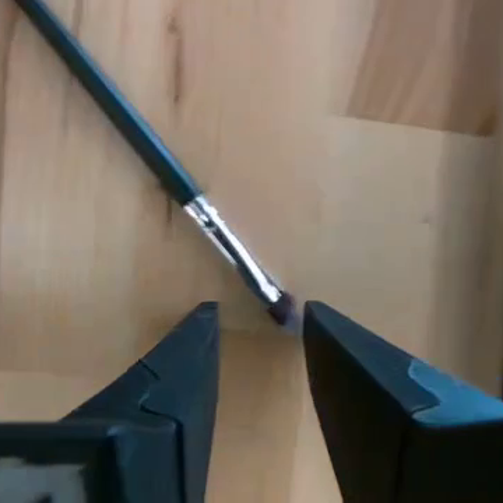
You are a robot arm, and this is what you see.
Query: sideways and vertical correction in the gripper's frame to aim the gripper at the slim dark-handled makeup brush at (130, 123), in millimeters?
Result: The alignment correction needed for the slim dark-handled makeup brush at (130, 123) in the end effector's frame is 33 millimeters to the left and 46 millimeters up.
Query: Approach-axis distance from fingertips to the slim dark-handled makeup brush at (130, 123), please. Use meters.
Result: The remaining forward travel before the fingers are even with the slim dark-handled makeup brush at (130, 123) is 0.015 meters.
